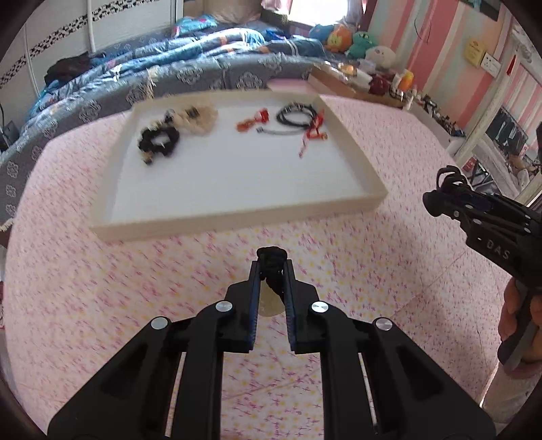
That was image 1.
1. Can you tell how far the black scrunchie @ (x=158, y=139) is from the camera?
26.0 centimetres.
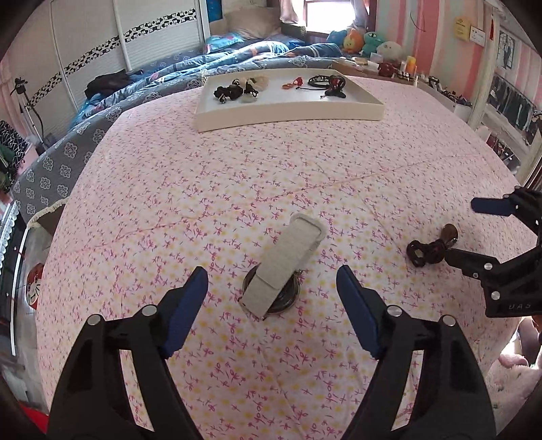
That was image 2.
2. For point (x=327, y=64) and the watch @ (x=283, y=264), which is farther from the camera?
Point (x=327, y=64).
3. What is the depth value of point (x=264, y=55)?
113.2 centimetres.
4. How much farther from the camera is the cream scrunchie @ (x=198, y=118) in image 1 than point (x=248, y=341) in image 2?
14.3 centimetres.
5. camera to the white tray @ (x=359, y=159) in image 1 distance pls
26.7 centimetres.
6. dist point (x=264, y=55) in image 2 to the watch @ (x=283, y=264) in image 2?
151.1 centimetres.
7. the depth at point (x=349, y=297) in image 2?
9.3 centimetres.
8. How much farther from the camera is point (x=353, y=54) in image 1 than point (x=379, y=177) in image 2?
62.7 centimetres.
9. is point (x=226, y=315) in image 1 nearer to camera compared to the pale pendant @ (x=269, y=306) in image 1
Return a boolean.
True
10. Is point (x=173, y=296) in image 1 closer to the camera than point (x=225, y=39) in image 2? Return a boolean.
True
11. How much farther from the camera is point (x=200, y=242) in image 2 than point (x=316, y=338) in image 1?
12.2 centimetres.
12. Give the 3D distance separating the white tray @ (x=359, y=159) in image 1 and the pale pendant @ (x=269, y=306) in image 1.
23.5 centimetres.
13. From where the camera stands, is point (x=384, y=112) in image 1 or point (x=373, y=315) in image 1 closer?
Point (x=373, y=315) in image 1.
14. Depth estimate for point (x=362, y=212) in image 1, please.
24.6 centimetres.
